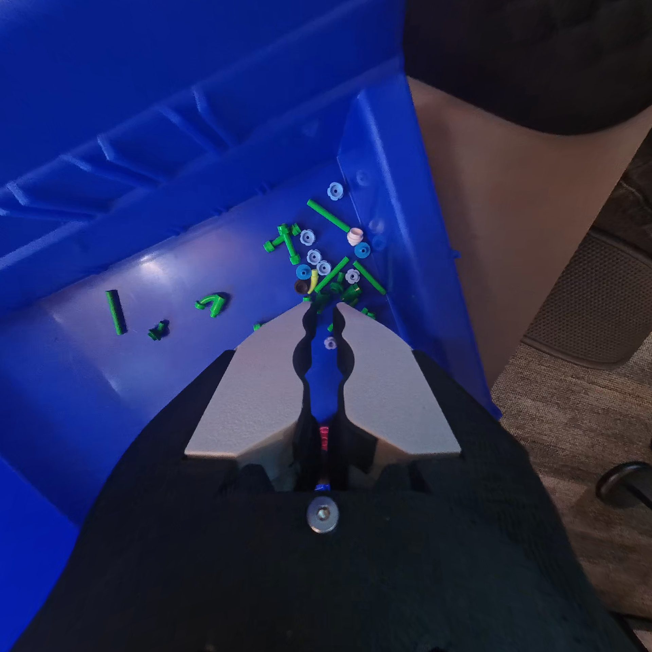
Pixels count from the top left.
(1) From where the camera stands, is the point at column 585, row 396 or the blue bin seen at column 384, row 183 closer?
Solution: blue bin seen at column 384, row 183
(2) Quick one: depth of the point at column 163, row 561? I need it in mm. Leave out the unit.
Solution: 44
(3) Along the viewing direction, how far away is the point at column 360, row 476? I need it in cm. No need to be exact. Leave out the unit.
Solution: 15
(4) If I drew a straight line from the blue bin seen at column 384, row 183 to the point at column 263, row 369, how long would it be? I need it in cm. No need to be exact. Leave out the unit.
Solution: 7
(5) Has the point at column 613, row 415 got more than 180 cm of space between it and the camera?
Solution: Nope.
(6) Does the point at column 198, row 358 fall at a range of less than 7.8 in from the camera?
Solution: Yep.
